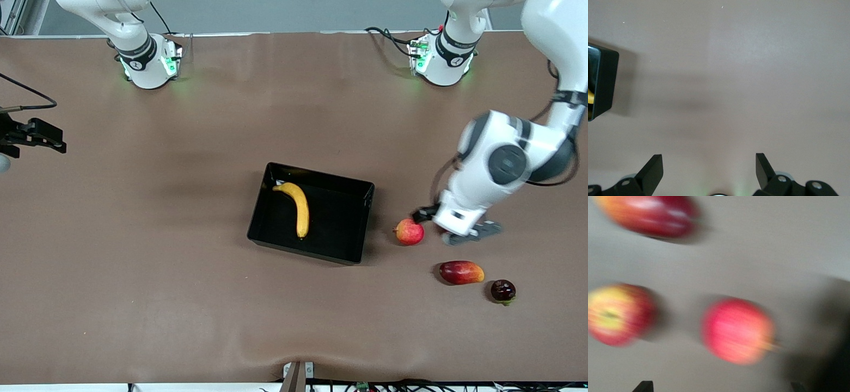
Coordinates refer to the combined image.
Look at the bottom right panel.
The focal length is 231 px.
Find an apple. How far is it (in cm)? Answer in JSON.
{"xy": [615, 313], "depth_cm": 25.1}
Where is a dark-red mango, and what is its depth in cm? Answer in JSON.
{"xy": [642, 204], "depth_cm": 23.8}
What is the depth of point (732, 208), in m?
0.29
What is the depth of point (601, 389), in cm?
33.7
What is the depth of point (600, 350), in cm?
32.6
